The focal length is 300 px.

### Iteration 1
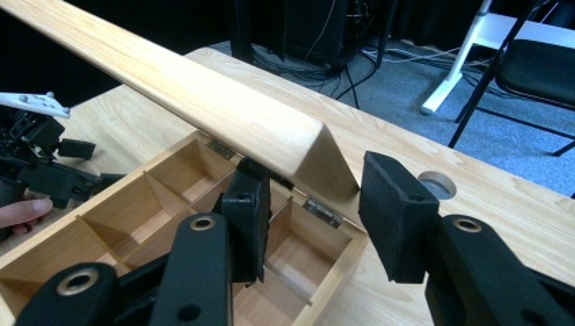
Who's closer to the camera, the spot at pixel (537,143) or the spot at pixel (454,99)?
The spot at pixel (537,143)
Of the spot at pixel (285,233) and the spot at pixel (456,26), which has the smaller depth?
The spot at pixel (285,233)

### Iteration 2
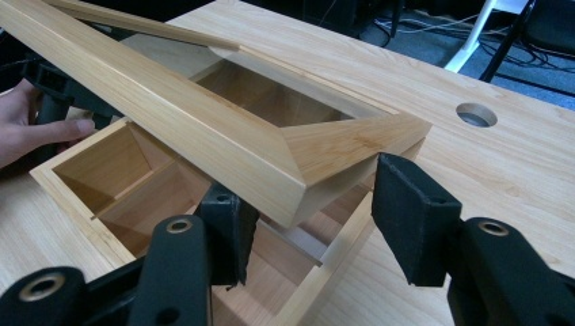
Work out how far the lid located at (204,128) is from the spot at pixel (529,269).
3 in
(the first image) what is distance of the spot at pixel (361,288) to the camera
12 in
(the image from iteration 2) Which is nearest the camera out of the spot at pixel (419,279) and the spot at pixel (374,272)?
The spot at pixel (419,279)
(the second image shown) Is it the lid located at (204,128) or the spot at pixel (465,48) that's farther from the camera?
The spot at pixel (465,48)
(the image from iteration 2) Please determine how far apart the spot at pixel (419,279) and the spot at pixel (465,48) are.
72 in
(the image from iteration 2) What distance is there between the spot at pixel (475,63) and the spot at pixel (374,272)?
67 in
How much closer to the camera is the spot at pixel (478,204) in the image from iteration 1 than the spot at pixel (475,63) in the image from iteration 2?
46 in
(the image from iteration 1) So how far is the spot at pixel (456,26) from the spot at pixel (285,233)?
79 in
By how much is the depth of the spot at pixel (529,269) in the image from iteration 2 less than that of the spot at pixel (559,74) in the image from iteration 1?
35 in
